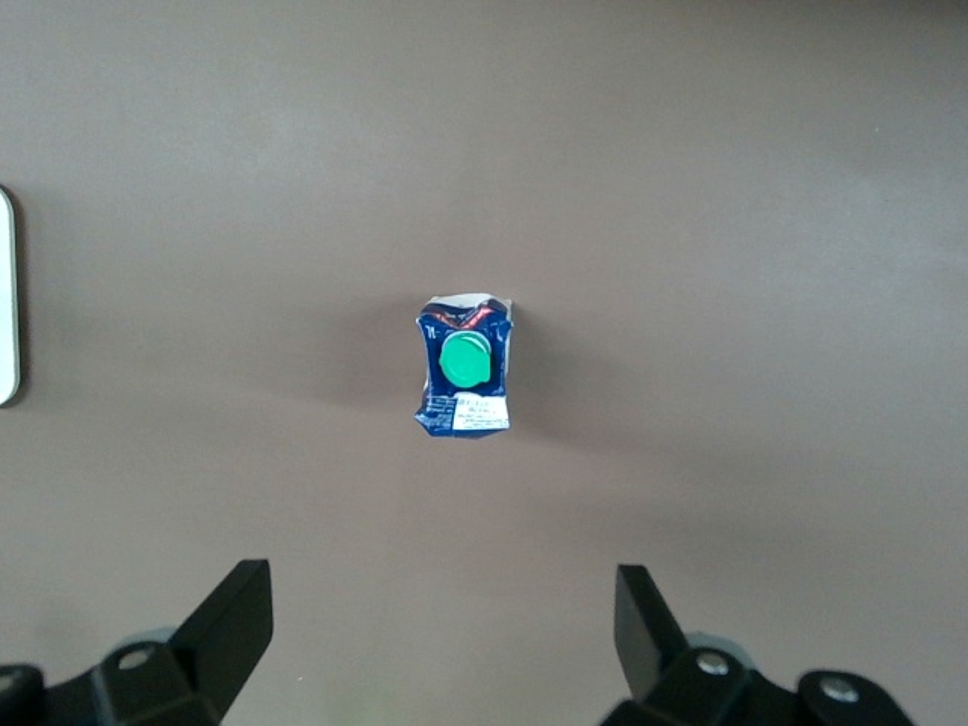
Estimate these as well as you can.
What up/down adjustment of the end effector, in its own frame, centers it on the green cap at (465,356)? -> 4.3 cm up
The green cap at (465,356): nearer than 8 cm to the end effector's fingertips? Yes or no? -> no
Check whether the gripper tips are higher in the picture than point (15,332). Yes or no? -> no
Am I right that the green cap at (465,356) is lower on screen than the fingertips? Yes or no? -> no
